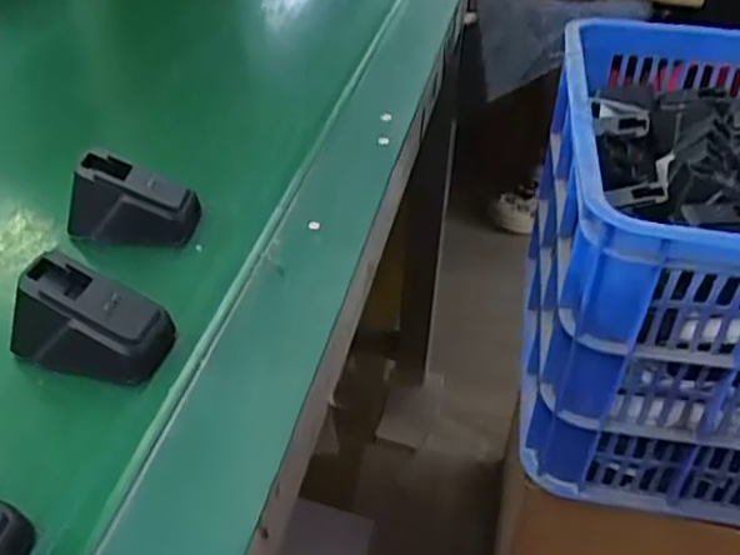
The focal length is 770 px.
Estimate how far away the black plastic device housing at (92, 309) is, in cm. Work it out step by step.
Opposite edges: (18, 278), (167, 355)
Real span ≈ 7.7 cm
Span in the image = √((167 − 18)² + (355 − 278)²) = 168 px
Distance from the camera = focal length × real span / span in the image = 770 × 7.7 / 168 = 35.3 cm
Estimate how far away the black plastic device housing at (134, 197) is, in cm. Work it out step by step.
Opposite edges: (69, 204), (201, 204)
Real span ≈ 7.4 cm
Span in the image = 201 − 69 = 132 px
Distance from the camera = focal length × real span / span in the image = 770 × 7.4 / 132 = 43.2 cm
